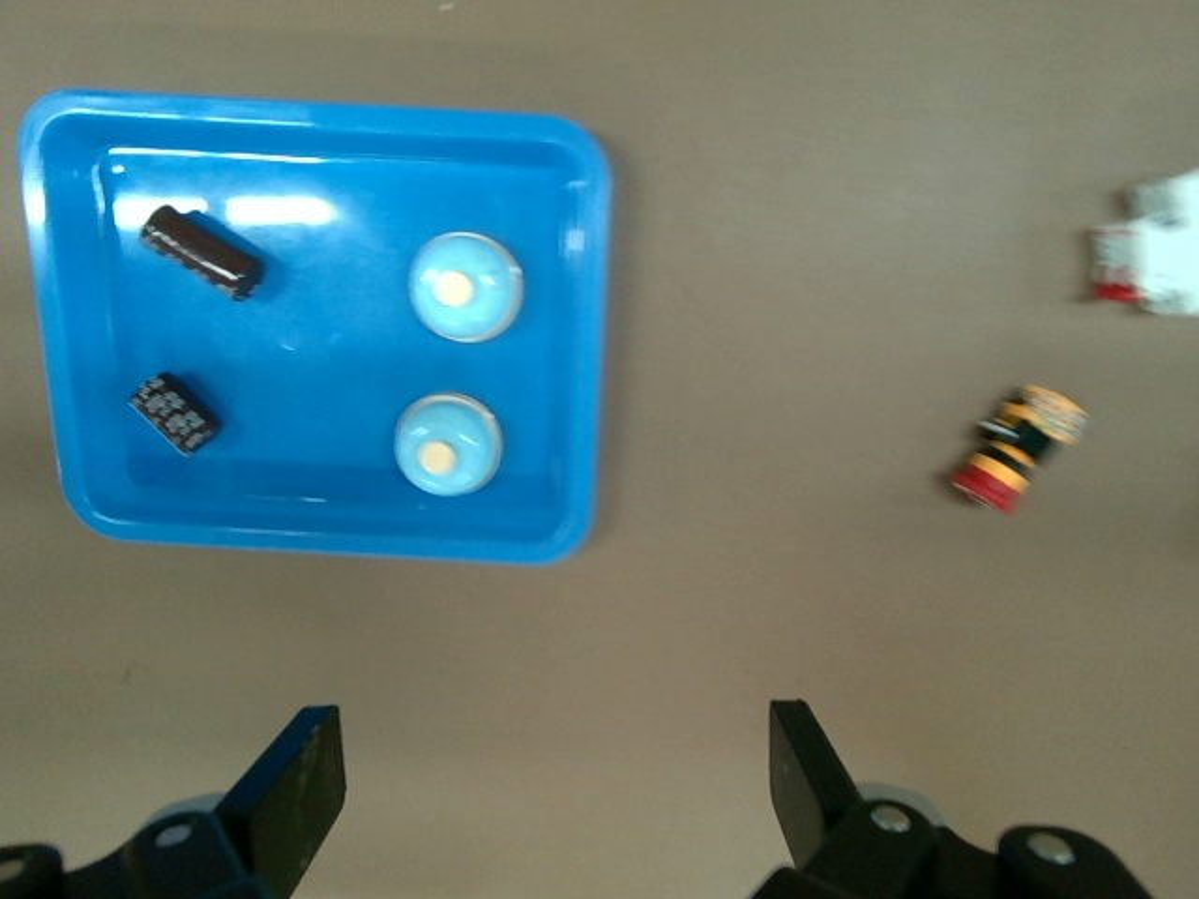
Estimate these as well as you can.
### The tray located at column 306, row 369 — how wide is it in reality?
A) 1542 millimetres B) 3326 millimetres C) 331 millimetres D) 715 millimetres
C

